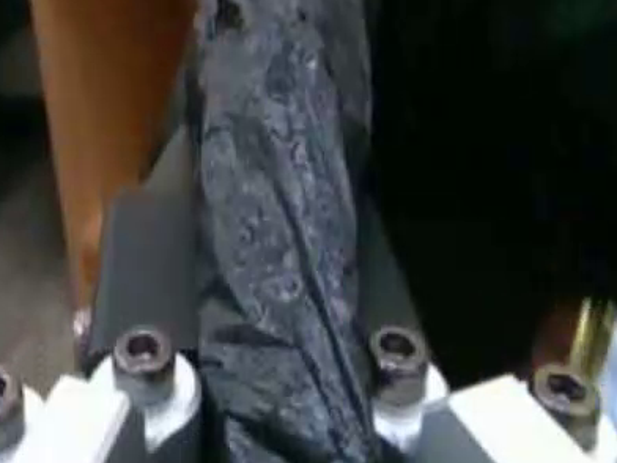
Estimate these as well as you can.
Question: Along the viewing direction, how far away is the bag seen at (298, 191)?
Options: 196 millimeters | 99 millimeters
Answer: 99 millimeters

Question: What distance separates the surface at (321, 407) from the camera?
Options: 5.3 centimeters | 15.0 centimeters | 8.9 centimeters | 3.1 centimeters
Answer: 8.9 centimeters

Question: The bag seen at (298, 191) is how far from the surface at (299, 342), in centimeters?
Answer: 1.5 centimeters

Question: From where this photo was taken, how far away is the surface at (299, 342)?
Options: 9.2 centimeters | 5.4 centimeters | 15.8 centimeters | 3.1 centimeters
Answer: 9.2 centimeters

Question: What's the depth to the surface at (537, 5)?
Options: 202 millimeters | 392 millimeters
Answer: 202 millimeters

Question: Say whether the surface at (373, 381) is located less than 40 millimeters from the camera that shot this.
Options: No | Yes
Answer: No

